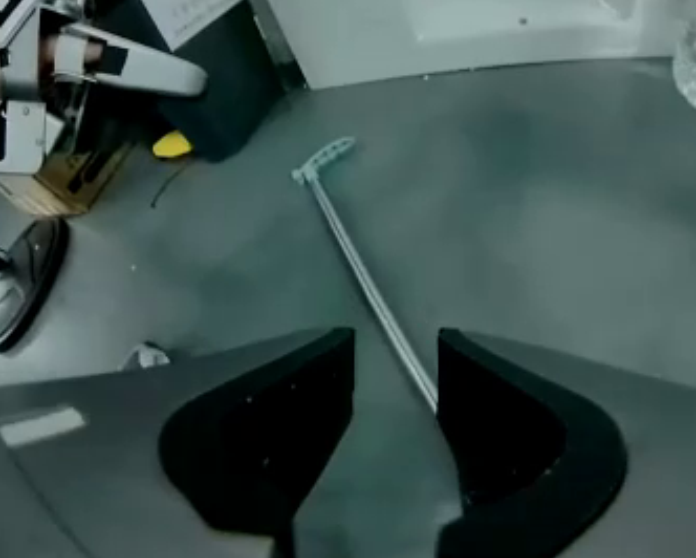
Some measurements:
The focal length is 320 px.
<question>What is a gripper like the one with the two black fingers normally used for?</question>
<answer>It is used for grasping and picking up objects.</answer>
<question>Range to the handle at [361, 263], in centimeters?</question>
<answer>41.8 centimetres</answer>
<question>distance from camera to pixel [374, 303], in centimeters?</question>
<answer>38.5 centimetres</answer>
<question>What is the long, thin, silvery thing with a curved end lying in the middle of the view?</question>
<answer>A cane-like stick</answer>
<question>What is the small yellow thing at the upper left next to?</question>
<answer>A dark box-like object</answer>
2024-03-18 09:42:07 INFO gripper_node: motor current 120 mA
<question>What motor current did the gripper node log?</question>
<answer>120 mA</answer>
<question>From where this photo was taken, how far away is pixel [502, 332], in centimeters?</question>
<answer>33.5 centimetres</answer>
